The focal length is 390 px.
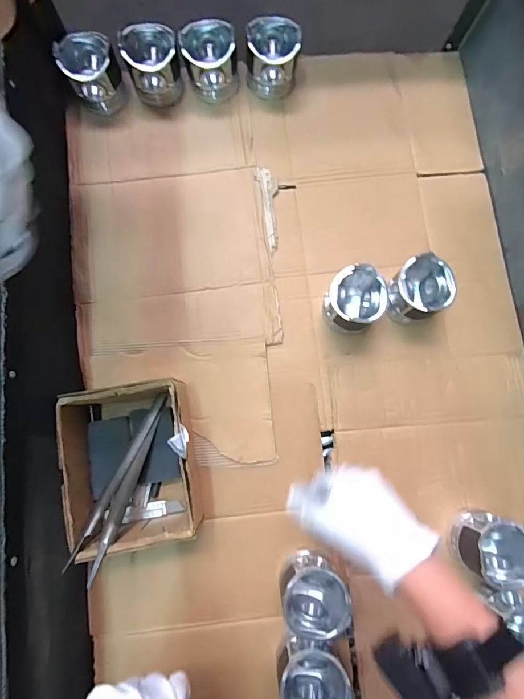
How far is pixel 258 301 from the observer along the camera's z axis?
609 millimetres

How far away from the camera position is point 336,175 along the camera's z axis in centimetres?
65.1

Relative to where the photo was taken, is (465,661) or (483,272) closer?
(465,661)

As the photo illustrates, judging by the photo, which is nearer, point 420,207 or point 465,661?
point 465,661

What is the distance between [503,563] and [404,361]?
299mm

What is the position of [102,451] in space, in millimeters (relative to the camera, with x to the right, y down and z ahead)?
(-224, 144, 542)

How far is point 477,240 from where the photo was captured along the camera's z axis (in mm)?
642

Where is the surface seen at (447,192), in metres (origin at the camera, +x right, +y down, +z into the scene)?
(0.314, -0.265, 0.654)

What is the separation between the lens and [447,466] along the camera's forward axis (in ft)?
1.904

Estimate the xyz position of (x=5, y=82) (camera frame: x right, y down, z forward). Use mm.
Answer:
(-312, -324, 469)

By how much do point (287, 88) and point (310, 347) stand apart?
0.454 m

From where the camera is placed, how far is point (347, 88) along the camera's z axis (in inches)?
26.20

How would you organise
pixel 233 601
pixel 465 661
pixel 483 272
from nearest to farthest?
pixel 465 661, pixel 233 601, pixel 483 272

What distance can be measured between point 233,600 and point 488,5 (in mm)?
985

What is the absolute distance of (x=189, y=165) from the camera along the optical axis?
0.651 meters

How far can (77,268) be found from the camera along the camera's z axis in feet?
2.013

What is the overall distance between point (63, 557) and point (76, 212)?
1.654 ft

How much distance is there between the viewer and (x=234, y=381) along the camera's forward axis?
1.934 feet

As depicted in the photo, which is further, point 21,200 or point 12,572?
point 12,572

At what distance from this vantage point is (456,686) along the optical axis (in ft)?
0.921

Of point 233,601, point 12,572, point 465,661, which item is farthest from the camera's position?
point 233,601

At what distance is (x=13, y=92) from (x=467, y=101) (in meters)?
0.714

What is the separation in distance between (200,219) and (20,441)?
0.416m
